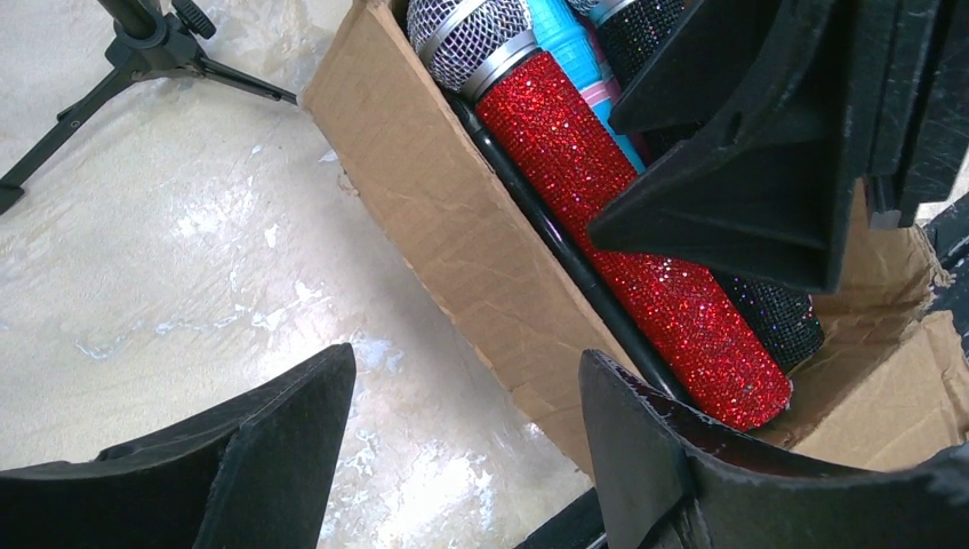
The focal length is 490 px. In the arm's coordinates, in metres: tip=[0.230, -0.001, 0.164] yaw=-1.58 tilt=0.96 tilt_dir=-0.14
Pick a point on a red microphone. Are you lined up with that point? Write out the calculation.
Red microphone: at (472, 40)
Going straight down, the gripper lands at: (431, 344)
Gap right in the image ≈ 0.005 m
Gap up in the image ≈ 0.118 m
Image right, in the arm's axes = (cos(yaw), sin(yaw)) = (cos(-1.58), sin(-1.58)) = (-0.009, -1.000)
Image up, in the arm's axes = (-sin(yaw), cos(yaw)) = (1.000, -0.009)
Move = gap right × image right + gap up × image up = 0.005 × (-0.009, -1.000) + 0.118 × (1.000, -0.009) = (0.118, -0.006) m
Target = tip + move = (0.230, -0.001) + (0.118, -0.006) = (0.348, -0.007) m
Length of the move = √(0.118² + (-0.006)²) = 0.118 m
Lined up (within 0.02 m)? 0.118 ≥ 0.02, so no
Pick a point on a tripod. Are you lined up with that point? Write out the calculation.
Tripod: at (152, 52)
Going straight down, the gripper lands at: (431, 344)
Gap right in the image ≈ -0.144 m
Gap up in the image ≈ 0.144 m
Image right, in the arm's axes = (cos(yaw), sin(yaw)) = (cos(-1.58), sin(-1.58)) = (-0.009, -1.000)
Image up, in the arm's axes = (-sin(yaw), cos(yaw)) = (1.000, -0.009)
Move = gap right × image right + gap up × image up = -0.144 × (-0.009, -1.000) + 0.144 × (1.000, -0.009) = (0.145, 0.143) m
Target = tip + move = (0.230, -0.001) + (0.145, 0.143) = (0.375, 0.142) m
Length of the move = √(0.145² + 0.143²) = 0.204 m
Lined up (within 0.02 m)? 0.204 ≥ 0.02, so no
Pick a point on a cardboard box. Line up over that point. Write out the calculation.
Cardboard box: at (879, 406)
Going straight down, the gripper lands at: (431, 344)
Gap right in the image ≈ 0.183 m
Gap up in the image ≈ -0.023 m
Image right, in the arm's axes = (cos(yaw), sin(yaw)) = (cos(-1.58), sin(-1.58)) = (-0.009, -1.000)
Image up, in the arm's axes = (-sin(yaw), cos(yaw)) = (1.000, -0.009)
Move = gap right × image right + gap up × image up = 0.183 × (-0.009, -1.000) + (-0.023) × (1.000, -0.009) = (-0.025, -0.183) m
Target = tip + move = (0.230, -0.001) + (-0.025, -0.183) = (0.205, -0.184) m
Length of the move = √((-0.025)² + (-0.183)²) = 0.185 m
Lined up before moving (within 0.02 m)? 0.185 ≥ 0.02, so no
